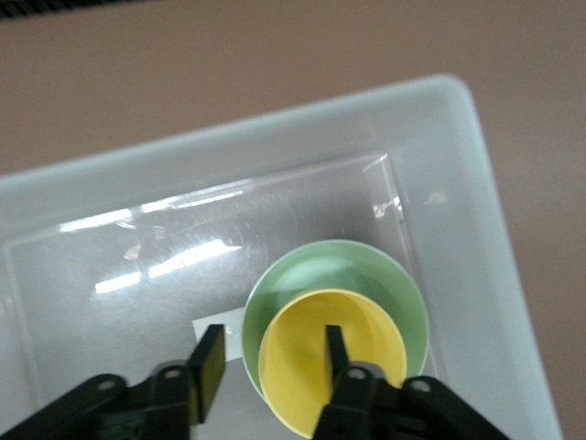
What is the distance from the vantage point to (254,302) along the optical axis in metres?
0.236

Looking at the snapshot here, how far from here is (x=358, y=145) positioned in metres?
0.260

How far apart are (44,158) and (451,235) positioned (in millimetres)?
296

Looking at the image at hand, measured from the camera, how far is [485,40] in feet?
0.951

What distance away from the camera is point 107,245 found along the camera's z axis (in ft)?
0.861

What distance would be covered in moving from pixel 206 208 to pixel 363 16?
7.82 inches

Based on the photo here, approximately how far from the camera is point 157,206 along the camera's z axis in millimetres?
266

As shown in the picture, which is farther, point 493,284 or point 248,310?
point 248,310

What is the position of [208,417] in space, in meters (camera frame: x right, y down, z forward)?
(-0.065, 0.144, 0.263)

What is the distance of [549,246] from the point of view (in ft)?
0.939

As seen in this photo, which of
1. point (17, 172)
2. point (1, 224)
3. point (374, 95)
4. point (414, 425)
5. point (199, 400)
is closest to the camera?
point (414, 425)

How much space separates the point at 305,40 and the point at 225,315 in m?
0.223

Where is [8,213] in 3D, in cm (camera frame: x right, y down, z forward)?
(-17.0, -0.6, 20.8)

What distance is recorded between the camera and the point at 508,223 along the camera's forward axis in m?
0.285

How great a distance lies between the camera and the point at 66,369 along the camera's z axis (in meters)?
0.257

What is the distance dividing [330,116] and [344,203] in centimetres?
10.2

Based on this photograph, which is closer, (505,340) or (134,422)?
(134,422)
